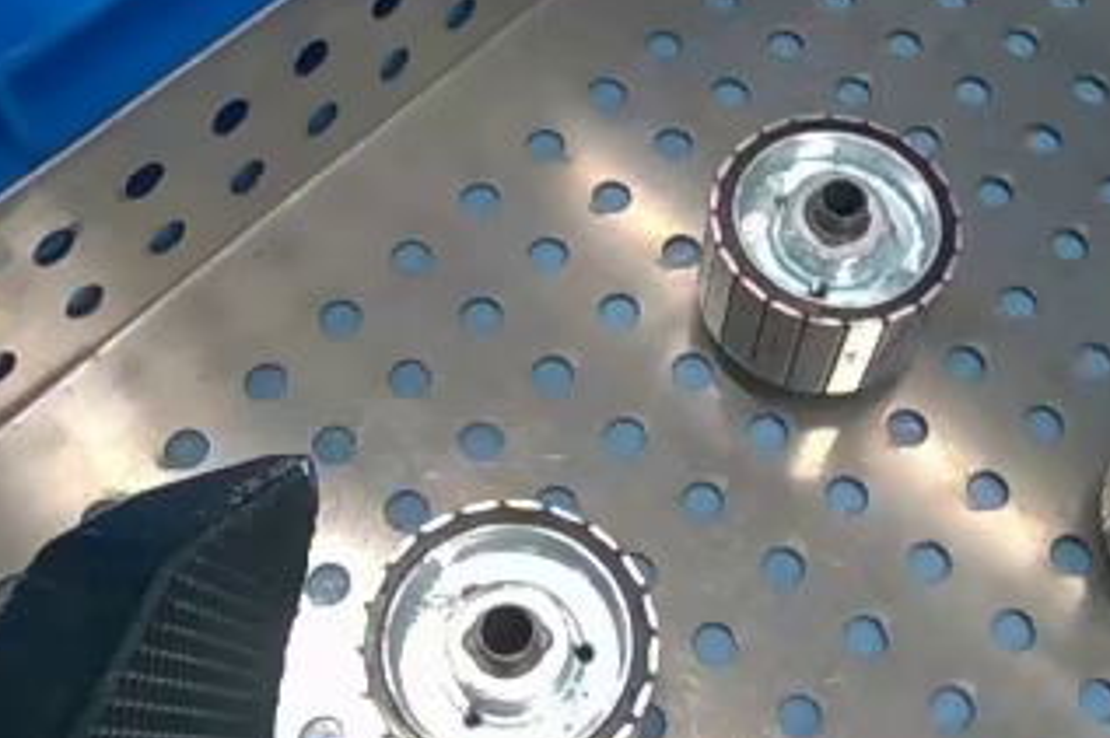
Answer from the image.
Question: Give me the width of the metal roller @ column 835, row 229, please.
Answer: 37 millimetres.

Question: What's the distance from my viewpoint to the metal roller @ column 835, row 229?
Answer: 213 millimetres.

